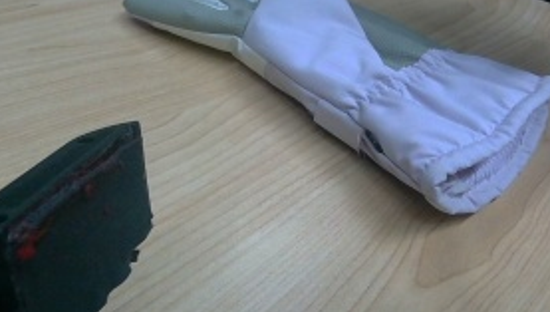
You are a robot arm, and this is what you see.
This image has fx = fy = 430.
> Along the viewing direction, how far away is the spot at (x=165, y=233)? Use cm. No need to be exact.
~16cm
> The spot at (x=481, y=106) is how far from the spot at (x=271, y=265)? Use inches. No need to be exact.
~4in
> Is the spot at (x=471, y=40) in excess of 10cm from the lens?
yes
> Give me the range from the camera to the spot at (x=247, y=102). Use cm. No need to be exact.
~22cm
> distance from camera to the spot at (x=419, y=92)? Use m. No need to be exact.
~0.18m
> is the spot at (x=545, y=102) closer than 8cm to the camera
no
